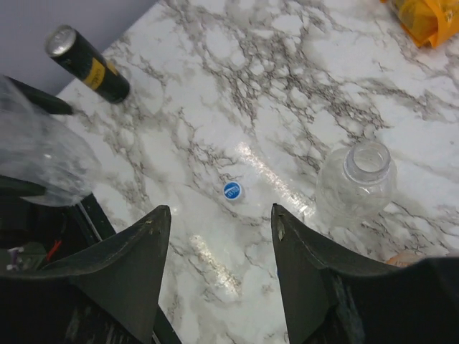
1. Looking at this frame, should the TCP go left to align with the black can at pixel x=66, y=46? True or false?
true
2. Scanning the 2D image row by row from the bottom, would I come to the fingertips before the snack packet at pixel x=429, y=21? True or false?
true
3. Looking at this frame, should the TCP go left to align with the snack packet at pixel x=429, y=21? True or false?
false
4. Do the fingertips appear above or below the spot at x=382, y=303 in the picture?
above
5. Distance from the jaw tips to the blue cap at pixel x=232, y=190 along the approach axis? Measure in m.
0.166m
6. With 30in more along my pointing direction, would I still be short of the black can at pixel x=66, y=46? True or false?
false
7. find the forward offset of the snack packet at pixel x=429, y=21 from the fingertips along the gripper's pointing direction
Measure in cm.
31.5cm
